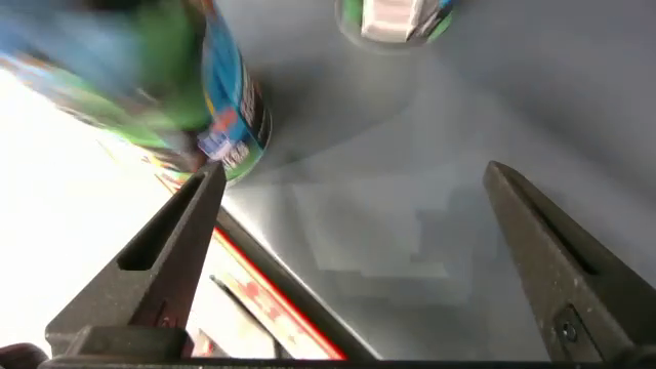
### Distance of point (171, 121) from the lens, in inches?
4.6 in.

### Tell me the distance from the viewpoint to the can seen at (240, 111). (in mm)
145 mm.

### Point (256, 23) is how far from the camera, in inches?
8.2 in.

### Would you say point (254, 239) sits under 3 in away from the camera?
No.

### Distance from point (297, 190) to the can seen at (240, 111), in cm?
4.7 cm.

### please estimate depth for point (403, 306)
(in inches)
6.0 in.

